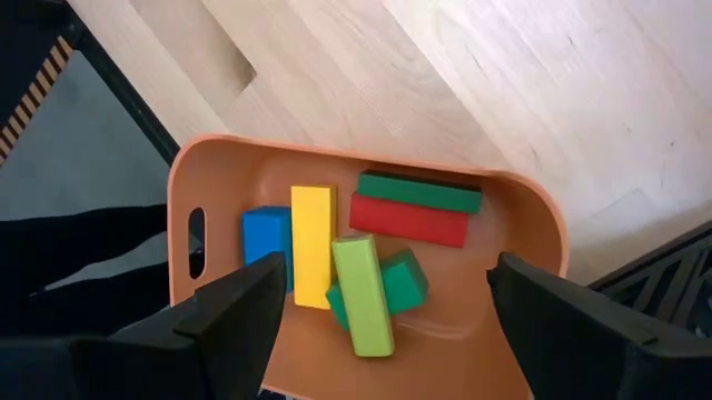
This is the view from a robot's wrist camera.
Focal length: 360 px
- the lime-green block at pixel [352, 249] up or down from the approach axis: down
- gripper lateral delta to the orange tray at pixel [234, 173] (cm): 9.4 left
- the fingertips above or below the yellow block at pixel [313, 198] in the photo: below
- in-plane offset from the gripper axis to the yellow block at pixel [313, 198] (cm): 4.2 left and 2.7 down
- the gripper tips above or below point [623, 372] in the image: above
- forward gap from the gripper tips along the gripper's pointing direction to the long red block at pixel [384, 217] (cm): 11.9
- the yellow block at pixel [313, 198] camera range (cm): 24.5
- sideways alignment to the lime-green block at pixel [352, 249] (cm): 1.5 left
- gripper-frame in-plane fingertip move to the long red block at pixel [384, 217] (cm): 0.6 right and 3.5 down
